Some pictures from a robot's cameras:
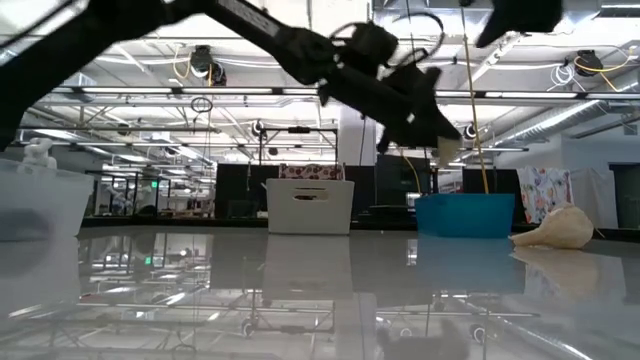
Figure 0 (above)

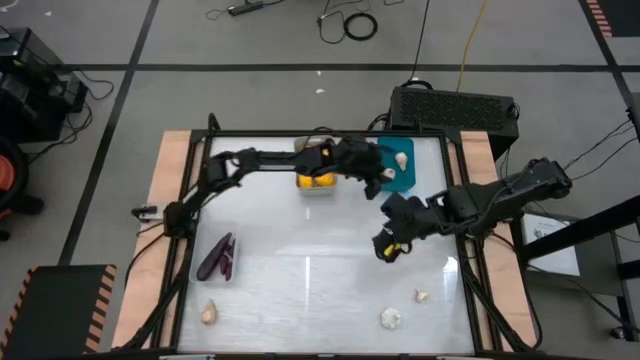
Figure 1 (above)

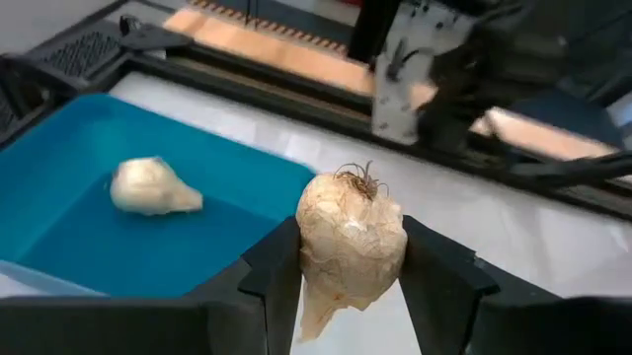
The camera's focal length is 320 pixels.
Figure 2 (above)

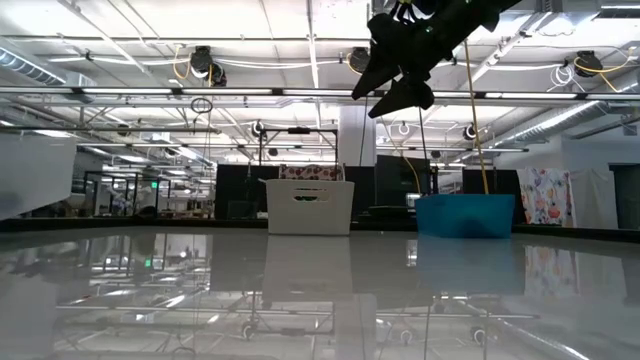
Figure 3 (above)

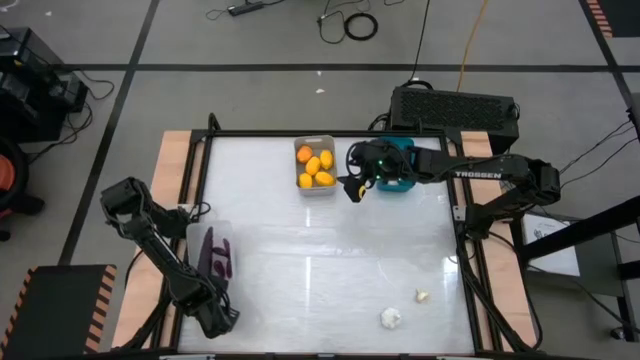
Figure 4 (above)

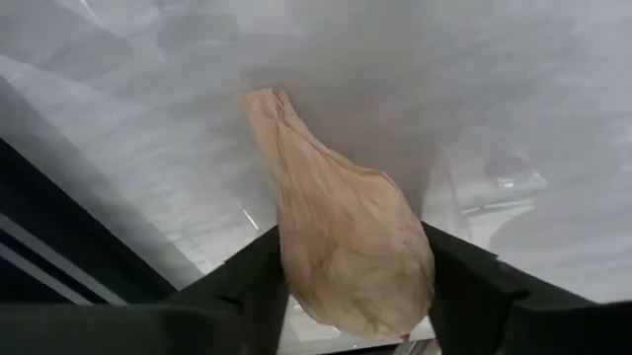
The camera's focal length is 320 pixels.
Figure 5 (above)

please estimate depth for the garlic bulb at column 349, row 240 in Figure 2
The camera is 8.6cm from the garlic bulb at column 349, row 240 in Figure 2.
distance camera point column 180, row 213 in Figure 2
Point column 180, row 213 in Figure 2 sits about 26.4cm away.
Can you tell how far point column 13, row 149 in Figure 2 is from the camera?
It's roughly 19.1cm from the lens.
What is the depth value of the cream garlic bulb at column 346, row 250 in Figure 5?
7.3cm from the camera.
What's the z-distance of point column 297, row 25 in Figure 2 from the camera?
Its depth is about 229.4cm.
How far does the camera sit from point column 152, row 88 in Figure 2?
35.2cm.
